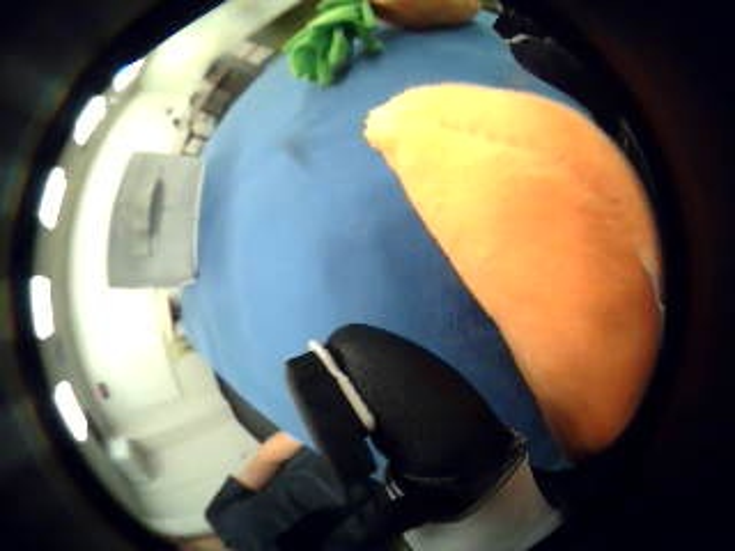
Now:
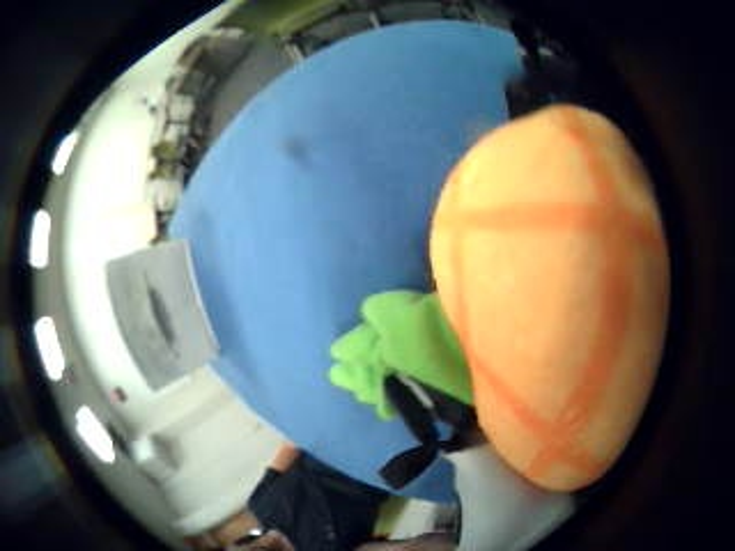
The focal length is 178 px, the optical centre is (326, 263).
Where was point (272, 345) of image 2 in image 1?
[265, 142]
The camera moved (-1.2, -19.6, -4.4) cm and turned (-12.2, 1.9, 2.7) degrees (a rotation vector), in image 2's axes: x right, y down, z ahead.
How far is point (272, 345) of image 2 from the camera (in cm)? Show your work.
In image 1: (265, 142)
Lens distortion: too large to triangulate
Depth by eye ≈ 14.4 cm
